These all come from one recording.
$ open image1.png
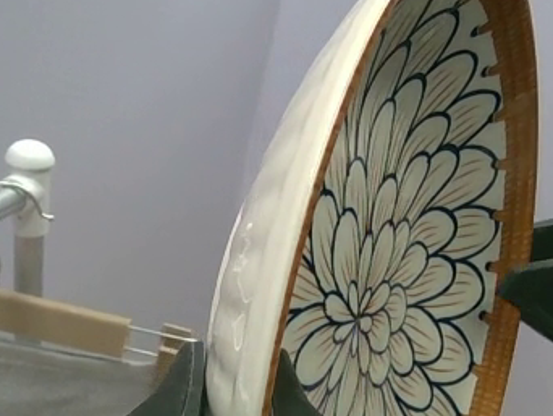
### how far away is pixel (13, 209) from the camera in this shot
Roughly 40.9 centimetres from the viewpoint.

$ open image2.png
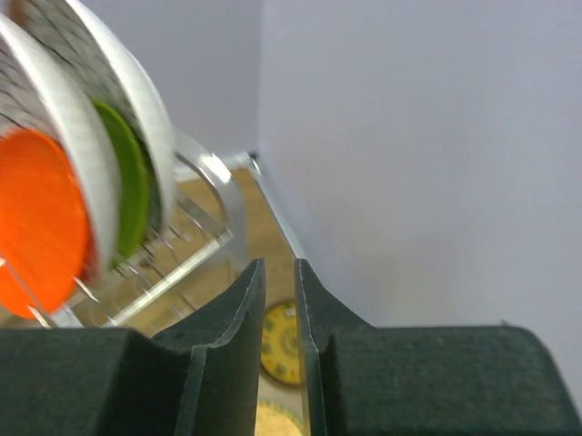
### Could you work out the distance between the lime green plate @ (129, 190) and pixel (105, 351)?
It's about 22.8 centimetres.

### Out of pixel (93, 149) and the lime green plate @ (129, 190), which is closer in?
Pixel (93, 149) is in front.

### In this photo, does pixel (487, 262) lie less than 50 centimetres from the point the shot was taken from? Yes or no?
yes

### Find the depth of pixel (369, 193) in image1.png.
I'd estimate 20.7 centimetres.

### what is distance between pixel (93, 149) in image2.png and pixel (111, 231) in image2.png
Somewhere around 5.1 centimetres.

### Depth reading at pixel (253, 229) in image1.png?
The depth is 11.4 centimetres.

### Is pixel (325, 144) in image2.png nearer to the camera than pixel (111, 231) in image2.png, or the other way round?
Pixel (111, 231) in image2.png is the nearer one.

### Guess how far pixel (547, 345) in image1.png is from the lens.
Roughly 79.5 centimetres from the viewpoint.

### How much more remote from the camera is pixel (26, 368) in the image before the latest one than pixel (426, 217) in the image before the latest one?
Around 19.7 centimetres deeper.

